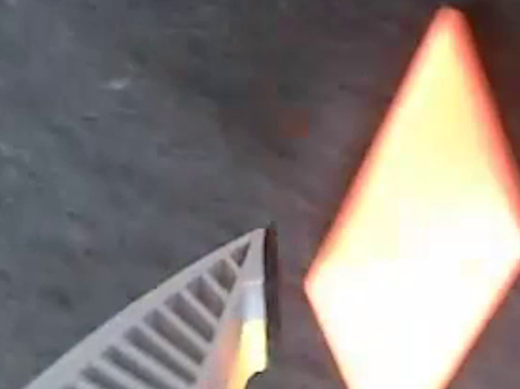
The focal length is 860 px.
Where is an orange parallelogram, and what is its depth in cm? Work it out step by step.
Position in the image: (428, 242)
Edge pixels: (345, 200), (512, 281)
Size in the image = sqrt((512 - 345)^2 + (281 - 200)^2) = 186 px
Real size: about 2.8 cm
Distance = focal length * real size / size in the image = 860 * 2.8 / 186 = 12.9 cm
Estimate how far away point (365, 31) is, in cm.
12.3
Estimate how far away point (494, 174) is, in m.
0.124
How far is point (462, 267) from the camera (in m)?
0.130
